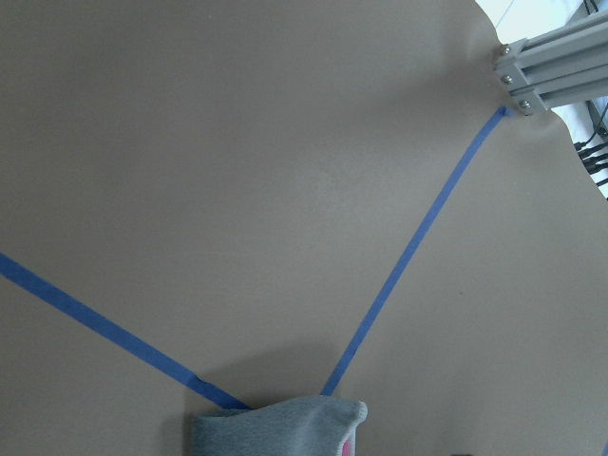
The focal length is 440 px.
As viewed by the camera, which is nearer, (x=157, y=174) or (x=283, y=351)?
(x=157, y=174)

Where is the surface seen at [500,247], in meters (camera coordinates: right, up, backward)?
(0.199, -0.018, -0.447)

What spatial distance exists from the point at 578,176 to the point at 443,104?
21.1 centimetres

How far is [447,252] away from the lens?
1.367 feet

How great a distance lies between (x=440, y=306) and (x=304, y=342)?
0.144 m

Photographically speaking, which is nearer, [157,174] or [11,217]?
[11,217]

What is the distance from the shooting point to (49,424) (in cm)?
27.5

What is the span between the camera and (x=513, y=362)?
46.5 centimetres

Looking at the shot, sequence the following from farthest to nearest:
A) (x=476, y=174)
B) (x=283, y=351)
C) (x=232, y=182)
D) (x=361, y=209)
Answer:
(x=476, y=174), (x=361, y=209), (x=283, y=351), (x=232, y=182)

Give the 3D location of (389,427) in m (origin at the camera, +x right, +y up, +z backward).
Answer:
(0.076, -0.177, -0.396)

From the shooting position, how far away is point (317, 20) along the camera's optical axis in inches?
13.53

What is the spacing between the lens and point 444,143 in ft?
1.335

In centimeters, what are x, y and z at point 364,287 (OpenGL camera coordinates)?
(5.1, -4.9, -37.6)

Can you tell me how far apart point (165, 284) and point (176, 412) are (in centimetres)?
9.2

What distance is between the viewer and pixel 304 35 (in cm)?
33.9

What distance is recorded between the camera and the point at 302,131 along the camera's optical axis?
343 mm

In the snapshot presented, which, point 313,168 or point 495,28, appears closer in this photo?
point 313,168

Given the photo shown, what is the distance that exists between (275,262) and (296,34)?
17.5 centimetres

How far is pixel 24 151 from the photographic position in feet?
0.860

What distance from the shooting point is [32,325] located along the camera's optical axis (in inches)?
10.56

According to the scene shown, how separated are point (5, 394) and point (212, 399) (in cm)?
12.9

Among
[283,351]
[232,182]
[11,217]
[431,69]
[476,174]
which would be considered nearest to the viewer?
[11,217]
